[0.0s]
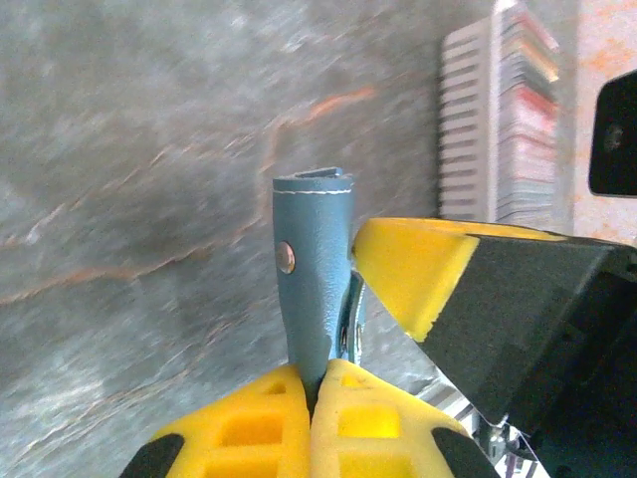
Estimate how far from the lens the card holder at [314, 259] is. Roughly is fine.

The camera is 8 centimetres from the card holder at [314, 259].

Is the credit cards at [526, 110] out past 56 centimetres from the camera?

no

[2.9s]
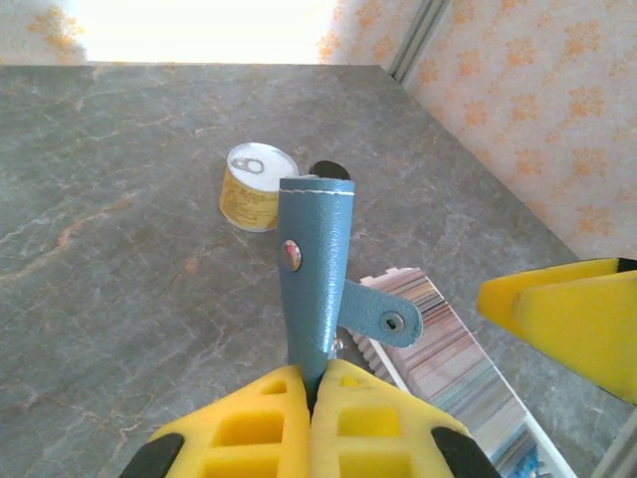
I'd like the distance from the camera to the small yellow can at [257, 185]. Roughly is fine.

About 39 centimetres.

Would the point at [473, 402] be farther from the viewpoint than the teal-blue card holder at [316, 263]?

yes

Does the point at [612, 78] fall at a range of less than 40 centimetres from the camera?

no

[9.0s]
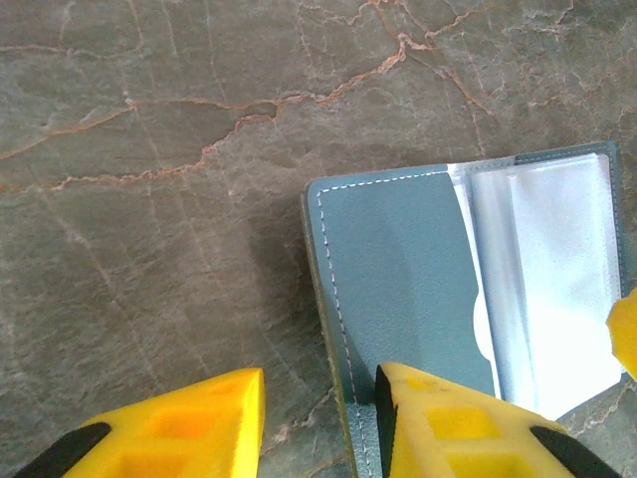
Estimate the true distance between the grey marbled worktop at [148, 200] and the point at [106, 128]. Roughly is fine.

2 centimetres or so.

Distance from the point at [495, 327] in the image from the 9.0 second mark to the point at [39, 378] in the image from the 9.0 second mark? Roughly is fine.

Approximately 13 centimetres.

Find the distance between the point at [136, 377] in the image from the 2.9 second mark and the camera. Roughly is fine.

That's 30 centimetres.

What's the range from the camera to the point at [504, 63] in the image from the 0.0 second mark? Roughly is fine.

About 24 centimetres.

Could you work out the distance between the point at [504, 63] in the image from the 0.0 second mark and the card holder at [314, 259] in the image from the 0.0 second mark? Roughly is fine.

roughly 23 centimetres

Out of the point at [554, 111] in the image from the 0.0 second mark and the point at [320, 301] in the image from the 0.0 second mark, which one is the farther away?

The more distant is the point at [554, 111] in the image from the 0.0 second mark.

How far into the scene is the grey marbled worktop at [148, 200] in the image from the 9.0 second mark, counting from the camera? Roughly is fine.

Roughly 9 centimetres.

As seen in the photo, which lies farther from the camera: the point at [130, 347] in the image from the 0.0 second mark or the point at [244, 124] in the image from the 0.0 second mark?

The point at [244, 124] in the image from the 0.0 second mark lies farther out.

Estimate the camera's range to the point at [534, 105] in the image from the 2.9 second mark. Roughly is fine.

67 centimetres from the camera.

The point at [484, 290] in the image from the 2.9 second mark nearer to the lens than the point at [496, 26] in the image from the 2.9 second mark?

yes

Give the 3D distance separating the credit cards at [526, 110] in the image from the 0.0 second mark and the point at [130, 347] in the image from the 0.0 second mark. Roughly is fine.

Looks like 26 centimetres.

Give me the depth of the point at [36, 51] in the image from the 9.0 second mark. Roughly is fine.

Estimated at 8 centimetres.

